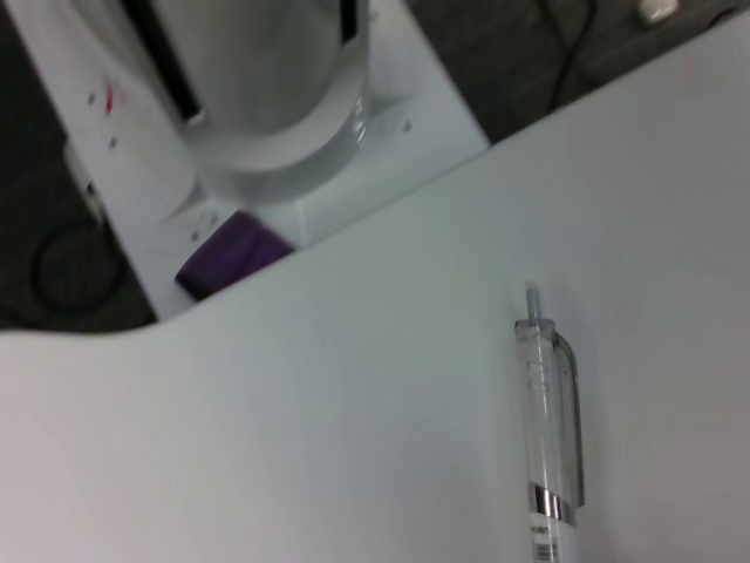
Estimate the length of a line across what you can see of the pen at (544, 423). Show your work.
True span ≈ 1.6 cm
Opposite edges: (524, 425), (579, 421)
Apparent span = √((579 - 524)² + (425 - 421)²) = 55 px
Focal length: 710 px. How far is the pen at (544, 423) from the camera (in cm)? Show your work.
Distance = focal length × true span / apparent span = 710 × 1.6 / 55 = 20.7 cm
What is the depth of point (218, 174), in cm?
69.5
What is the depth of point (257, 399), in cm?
21.1
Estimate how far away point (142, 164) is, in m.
0.780
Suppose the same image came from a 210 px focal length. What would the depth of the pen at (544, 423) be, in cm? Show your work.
Distance = focal length × true span / apparent span = 210 × 1.6 / 55 = 6.1 cm
